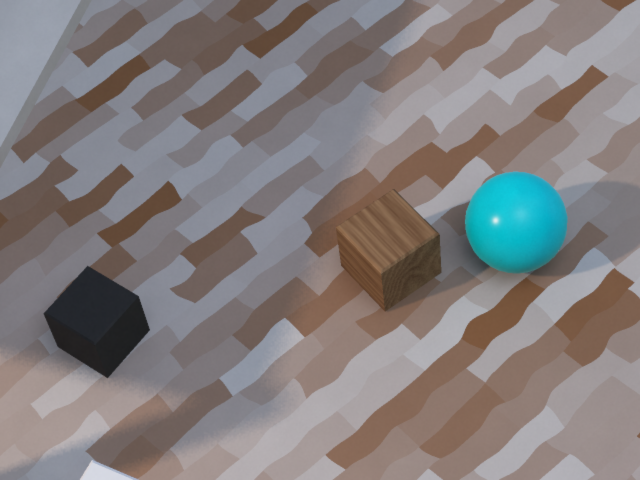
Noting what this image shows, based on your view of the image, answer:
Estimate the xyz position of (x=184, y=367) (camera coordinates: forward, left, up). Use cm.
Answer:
(72.6, 6.2, -5.8)

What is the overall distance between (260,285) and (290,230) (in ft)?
0.110

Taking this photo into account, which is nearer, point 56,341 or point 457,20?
point 56,341

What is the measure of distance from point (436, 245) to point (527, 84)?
12.6 centimetres

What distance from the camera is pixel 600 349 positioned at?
0.713 meters

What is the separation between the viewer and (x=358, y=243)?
0.716 meters

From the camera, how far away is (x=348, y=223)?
28.48 inches

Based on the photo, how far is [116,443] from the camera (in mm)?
707

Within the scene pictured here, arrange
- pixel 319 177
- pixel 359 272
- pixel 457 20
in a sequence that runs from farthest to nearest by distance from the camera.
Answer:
pixel 457 20 > pixel 319 177 > pixel 359 272

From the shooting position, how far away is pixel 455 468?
2.249ft

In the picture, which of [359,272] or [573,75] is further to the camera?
[573,75]

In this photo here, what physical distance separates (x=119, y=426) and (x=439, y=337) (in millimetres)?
149

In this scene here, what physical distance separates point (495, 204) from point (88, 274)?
0.609 feet

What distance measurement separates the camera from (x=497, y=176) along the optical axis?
723 mm

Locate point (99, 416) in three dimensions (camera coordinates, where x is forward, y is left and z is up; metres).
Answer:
(0.716, 0.099, -0.079)

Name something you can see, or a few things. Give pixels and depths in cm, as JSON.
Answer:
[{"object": "ball", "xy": [516, 222], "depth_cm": 70.5}]

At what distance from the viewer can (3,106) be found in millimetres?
813

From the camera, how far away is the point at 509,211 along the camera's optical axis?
706 mm
